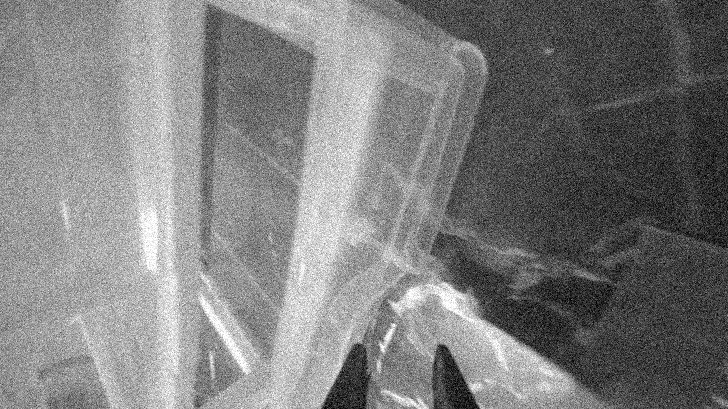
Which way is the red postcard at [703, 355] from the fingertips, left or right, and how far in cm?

7.8 to the right

